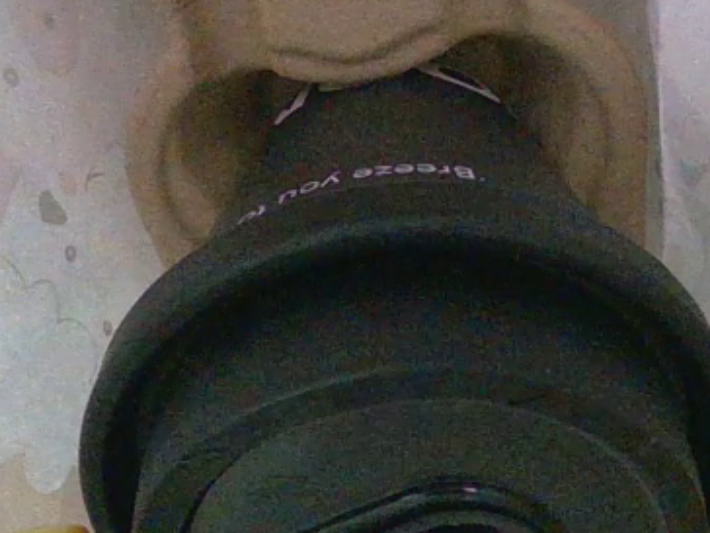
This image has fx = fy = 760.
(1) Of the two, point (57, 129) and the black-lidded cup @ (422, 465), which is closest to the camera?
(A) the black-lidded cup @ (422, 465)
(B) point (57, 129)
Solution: (A) the black-lidded cup @ (422, 465)
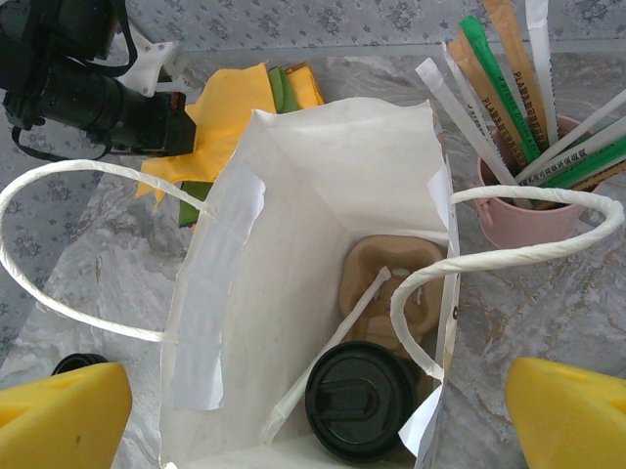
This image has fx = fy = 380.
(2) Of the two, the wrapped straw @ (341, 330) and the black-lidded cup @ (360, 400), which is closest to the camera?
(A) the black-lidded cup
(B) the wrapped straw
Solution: (A) the black-lidded cup
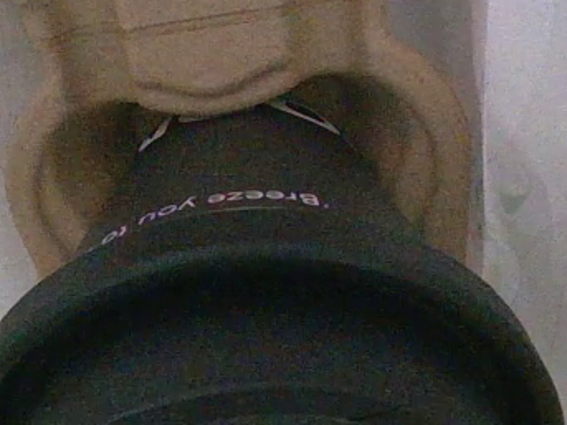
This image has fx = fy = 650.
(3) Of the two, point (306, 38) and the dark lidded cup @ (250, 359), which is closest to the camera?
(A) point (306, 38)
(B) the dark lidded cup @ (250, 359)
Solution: (B) the dark lidded cup @ (250, 359)
